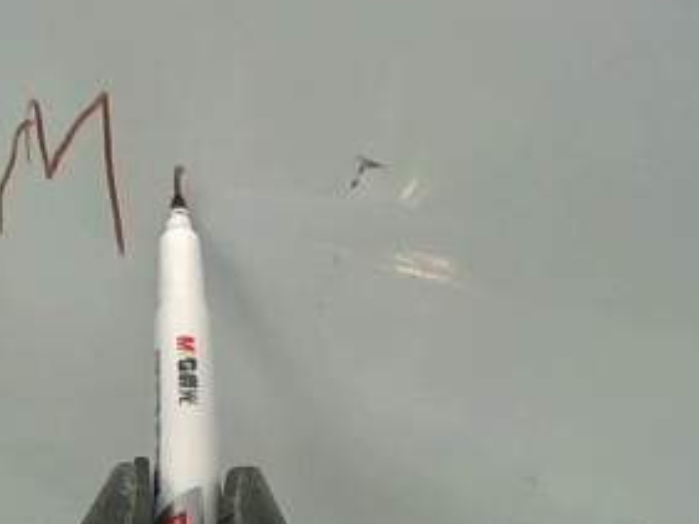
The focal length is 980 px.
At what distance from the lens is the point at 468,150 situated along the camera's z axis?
0.169m

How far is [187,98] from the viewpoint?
188 mm

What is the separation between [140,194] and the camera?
0.657ft

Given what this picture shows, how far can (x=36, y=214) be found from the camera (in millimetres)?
214

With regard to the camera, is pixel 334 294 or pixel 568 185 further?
pixel 334 294

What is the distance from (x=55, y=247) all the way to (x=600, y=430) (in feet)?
0.398

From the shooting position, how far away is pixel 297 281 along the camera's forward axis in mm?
192

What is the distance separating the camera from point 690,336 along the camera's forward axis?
164 millimetres

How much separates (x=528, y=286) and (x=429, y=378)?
0.027m

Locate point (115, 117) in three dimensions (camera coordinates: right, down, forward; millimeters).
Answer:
(-47, -29, 196)

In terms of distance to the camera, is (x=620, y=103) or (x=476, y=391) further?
(x=476, y=391)

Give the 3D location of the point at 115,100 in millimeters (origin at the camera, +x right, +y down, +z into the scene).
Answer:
(-47, -32, 195)

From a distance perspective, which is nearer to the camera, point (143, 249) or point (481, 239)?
point (481, 239)

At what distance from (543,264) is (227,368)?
72mm

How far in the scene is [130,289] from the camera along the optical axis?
21.0 centimetres

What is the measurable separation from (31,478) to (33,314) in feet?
0.165

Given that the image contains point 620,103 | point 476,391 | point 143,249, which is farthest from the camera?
point 143,249

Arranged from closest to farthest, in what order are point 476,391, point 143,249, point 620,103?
point 620,103, point 476,391, point 143,249

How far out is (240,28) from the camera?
0.178m

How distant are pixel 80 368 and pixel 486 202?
10.8 centimetres

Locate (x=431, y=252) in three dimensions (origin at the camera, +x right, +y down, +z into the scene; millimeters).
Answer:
(14, -1, 178)

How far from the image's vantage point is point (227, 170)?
0.190 m

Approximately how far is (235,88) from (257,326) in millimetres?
48
